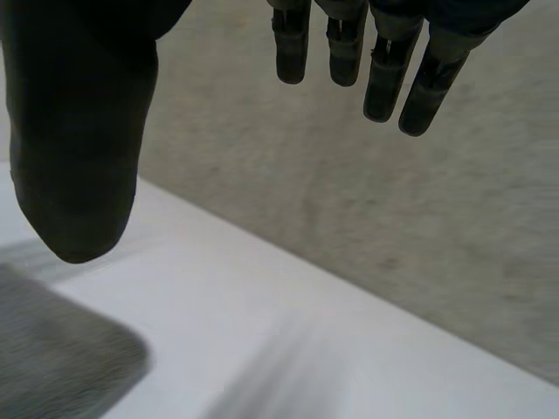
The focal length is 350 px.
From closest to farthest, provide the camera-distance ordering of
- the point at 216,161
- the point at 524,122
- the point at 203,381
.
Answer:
the point at 203,381, the point at 524,122, the point at 216,161

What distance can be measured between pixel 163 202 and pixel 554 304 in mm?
753

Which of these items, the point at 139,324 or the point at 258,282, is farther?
the point at 258,282

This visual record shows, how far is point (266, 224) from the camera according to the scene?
0.75 meters

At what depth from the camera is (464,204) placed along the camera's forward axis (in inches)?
23.17

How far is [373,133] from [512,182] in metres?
0.24

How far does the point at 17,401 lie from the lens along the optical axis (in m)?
0.28

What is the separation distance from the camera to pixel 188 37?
75.4cm

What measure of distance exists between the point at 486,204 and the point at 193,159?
1.966 feet

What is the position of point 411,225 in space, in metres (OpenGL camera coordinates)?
(0.247, -0.035, -0.628)

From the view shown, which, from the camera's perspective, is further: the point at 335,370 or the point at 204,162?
the point at 204,162

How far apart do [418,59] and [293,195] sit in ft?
1.10

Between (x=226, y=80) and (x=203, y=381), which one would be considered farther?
(x=226, y=80)

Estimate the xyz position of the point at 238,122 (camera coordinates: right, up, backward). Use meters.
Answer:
(-0.080, 0.180, -0.736)

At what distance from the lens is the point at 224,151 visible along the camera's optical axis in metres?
0.76

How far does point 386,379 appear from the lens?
45.5 cm

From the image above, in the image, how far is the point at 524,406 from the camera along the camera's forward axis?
49.5cm

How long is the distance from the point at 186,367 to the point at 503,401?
1.486ft

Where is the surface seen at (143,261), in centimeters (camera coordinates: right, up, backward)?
(-20.3, -8.4, -52.5)

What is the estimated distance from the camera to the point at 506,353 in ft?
1.96

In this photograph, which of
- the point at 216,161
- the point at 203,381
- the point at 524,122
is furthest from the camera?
the point at 216,161

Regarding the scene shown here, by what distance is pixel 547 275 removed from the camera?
55.6 centimetres

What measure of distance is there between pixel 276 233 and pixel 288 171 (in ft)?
0.45
